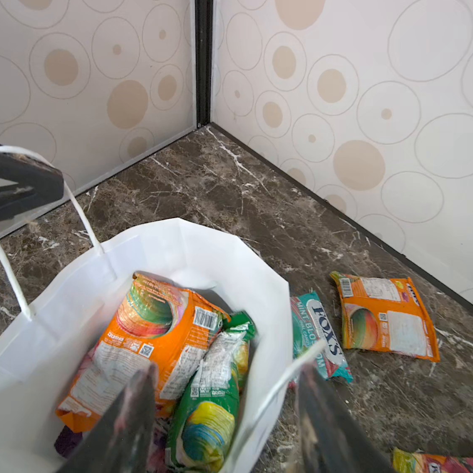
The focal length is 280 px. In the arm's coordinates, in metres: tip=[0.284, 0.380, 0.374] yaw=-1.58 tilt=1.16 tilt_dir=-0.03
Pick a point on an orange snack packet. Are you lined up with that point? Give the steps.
Orange snack packet: at (149, 333)
Going straight down, the gripper lands at: (208, 436)
Offset right in the image ≈ -0.063 m
Offset up in the image ≈ 0.081 m
Image right, in the arm's axes = (cos(yaw), sin(yaw)) = (cos(-1.58), sin(-1.58)) = (-0.009, -1.000)
Image up, in the arm's axes = (-sin(yaw), cos(yaw)) = (1.000, -0.009)
Move = offset right · image right + offset up · image up = -0.063 · (-0.009, -1.000) + 0.081 · (1.000, -0.009) = (0.082, 0.062) m
Target = tip + move = (0.284, 0.380) + (0.082, 0.062) = (0.366, 0.442) m
Distance to move = √(0.082² + 0.062²) = 0.103 m
Lined up (within 0.02 m)? 0.103 ≥ 0.02, so no
